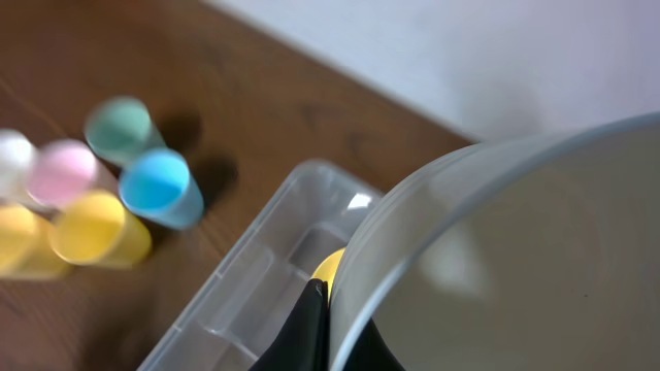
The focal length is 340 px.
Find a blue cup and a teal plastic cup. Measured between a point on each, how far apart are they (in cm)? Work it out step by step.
Blue cup: pixel (159, 190), depth ≈ 39.4 cm
Teal plastic cup: pixel (122, 134), depth ≈ 42.9 cm
Offset across the image ≈ 9.7 cm
Depth offset = 42.9 - 39.4 = 3.5 cm
Total distance = sqrt(offset across the image^2 + depth offset^2) = sqrt(9.7^2 + 3.5^2) = 10.3 cm
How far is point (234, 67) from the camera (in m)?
0.542
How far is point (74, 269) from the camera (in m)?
0.411
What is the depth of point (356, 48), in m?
0.486
